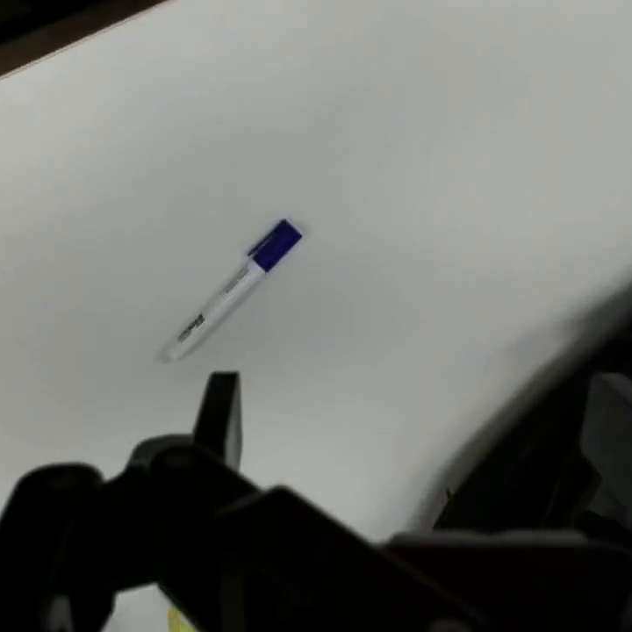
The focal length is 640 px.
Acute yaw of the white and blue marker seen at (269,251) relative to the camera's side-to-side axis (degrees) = 45
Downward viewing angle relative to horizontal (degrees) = 67
